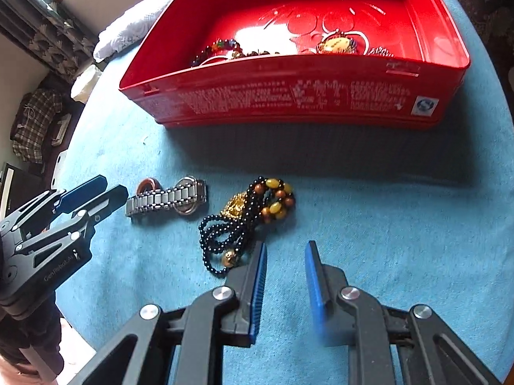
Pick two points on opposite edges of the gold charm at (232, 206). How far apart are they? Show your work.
Actual size ≈ 1.7 cm
Edges: (230, 218), (236, 194)
Apparent size = √((236 − 230)² + (218 − 194)²) = 25 px
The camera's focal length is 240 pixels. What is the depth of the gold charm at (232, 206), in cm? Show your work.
Depth = focal length × actual size ÷ apparent size = 240 × 1.7 ÷ 25 = 16.3 cm
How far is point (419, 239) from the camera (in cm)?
13.1
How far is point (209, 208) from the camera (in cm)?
17.2
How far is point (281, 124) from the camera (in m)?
0.175
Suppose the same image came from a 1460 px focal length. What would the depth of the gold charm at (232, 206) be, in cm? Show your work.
Depth = focal length × actual size ÷ apparent size = 1460 × 1.7 ÷ 25 = 99.3 cm
